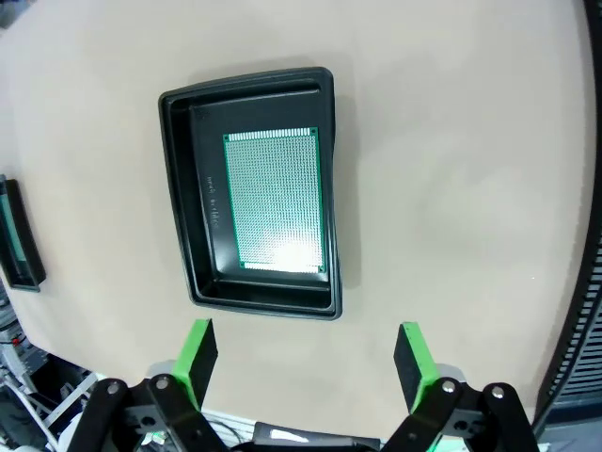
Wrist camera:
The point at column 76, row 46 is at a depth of 10.8in.
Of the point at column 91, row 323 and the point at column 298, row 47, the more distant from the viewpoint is the point at column 91, row 323.
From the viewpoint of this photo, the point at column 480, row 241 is 9.3in away.
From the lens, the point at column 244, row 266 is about 11.9in away.
